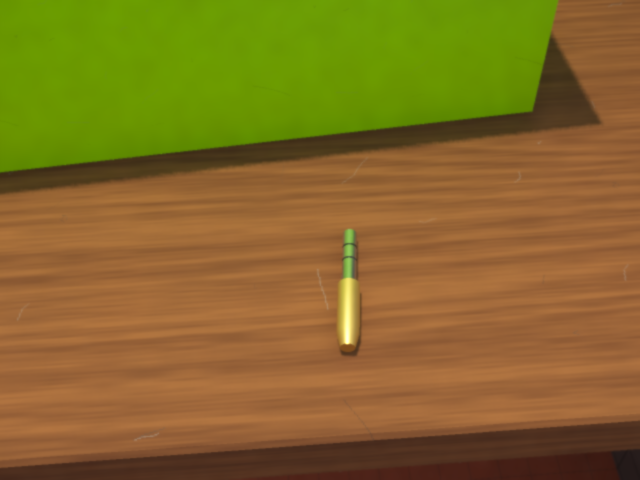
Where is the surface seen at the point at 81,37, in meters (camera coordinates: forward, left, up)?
(0.374, 0.102, 0.087)

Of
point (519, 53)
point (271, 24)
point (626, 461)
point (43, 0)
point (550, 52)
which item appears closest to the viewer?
point (43, 0)

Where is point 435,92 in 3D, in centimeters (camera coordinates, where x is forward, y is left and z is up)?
(43.1, -5.7, 7.3)

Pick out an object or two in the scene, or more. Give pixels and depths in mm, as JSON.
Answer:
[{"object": "plug", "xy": [348, 295], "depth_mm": 364}]

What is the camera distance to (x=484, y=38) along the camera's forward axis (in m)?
0.410

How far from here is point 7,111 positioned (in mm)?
397

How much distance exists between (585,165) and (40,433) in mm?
277

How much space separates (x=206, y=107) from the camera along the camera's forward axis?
1.359 feet

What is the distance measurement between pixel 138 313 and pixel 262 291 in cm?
5.3

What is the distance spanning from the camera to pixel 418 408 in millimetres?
340

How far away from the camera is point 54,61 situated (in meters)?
0.381

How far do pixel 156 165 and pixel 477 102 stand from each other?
0.163m

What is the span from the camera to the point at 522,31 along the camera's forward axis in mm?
411

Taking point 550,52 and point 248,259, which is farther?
point 550,52

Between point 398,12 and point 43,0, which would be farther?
point 398,12

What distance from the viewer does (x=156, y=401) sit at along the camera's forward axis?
1.124 ft

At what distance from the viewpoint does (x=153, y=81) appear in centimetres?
39.8
